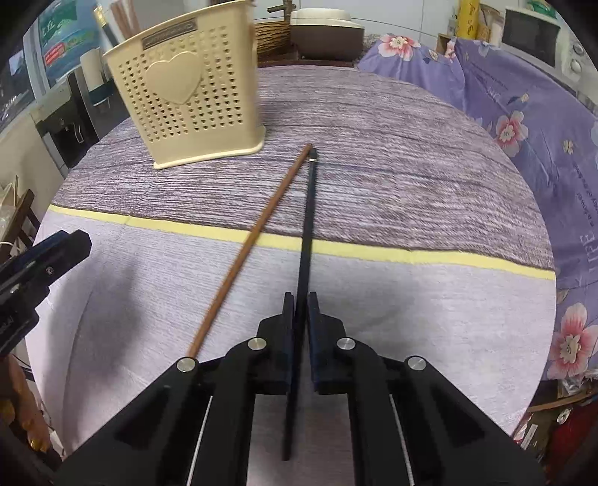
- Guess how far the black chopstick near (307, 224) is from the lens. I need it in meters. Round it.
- Its depth is about 0.16 meters.
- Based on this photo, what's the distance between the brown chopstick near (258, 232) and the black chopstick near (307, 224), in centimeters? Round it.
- Straight line: 3 centimeters.
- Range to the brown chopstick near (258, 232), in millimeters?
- Somewhere near 158 millimeters.
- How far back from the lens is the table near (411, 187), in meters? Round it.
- It's about 0.18 meters away.
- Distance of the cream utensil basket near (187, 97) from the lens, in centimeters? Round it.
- 16 centimeters, roughly.
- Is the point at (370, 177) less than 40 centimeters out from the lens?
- yes
